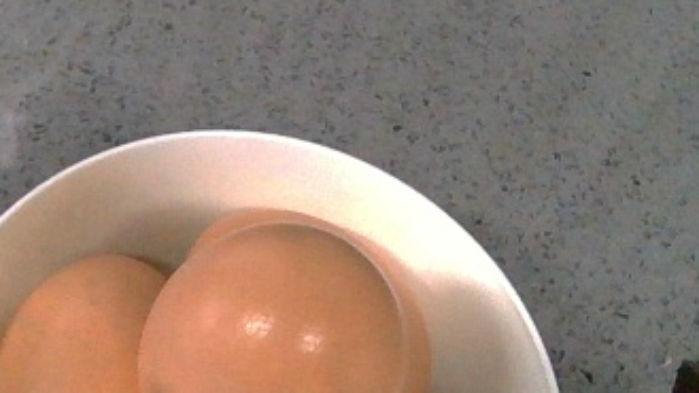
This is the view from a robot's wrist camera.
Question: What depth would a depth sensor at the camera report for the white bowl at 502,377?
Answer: 16.4 cm.

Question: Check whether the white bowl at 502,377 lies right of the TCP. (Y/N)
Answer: Y.

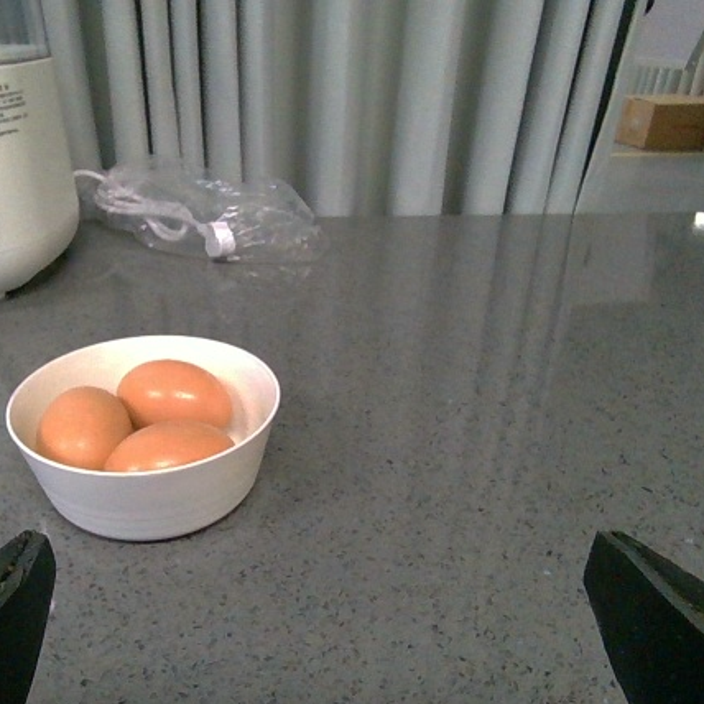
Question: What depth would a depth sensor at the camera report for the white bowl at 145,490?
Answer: 24.7 cm.

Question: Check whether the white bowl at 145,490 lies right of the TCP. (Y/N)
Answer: N.

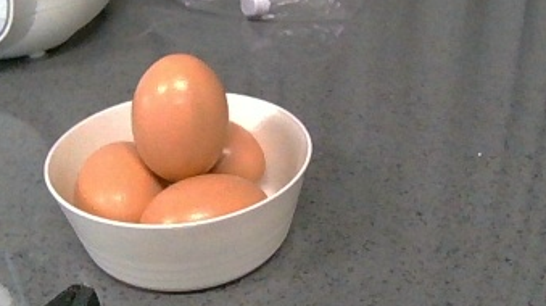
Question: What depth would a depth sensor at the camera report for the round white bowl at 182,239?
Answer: 24.7 cm.

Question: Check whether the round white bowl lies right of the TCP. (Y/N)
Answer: N.

